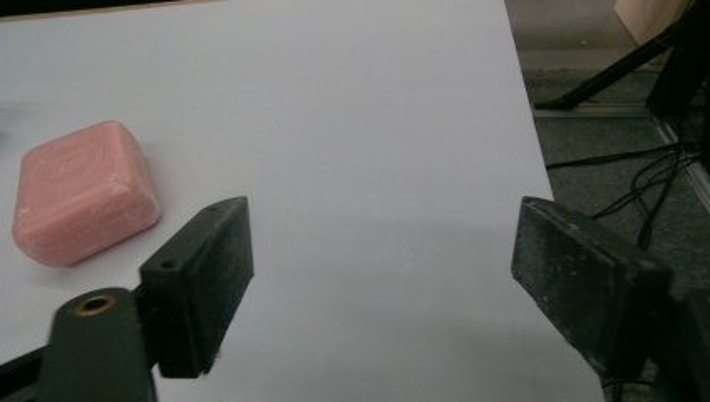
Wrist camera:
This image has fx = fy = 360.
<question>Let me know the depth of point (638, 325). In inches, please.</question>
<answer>2.5 in</answer>
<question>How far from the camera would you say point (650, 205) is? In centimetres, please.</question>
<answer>91.7 cm</answer>
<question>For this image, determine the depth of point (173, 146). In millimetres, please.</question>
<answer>230 mm</answer>
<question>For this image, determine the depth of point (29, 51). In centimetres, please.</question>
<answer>43.6 cm</answer>
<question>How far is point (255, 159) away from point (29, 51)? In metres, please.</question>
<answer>0.437 m</answer>
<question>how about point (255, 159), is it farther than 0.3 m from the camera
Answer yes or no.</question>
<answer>no</answer>
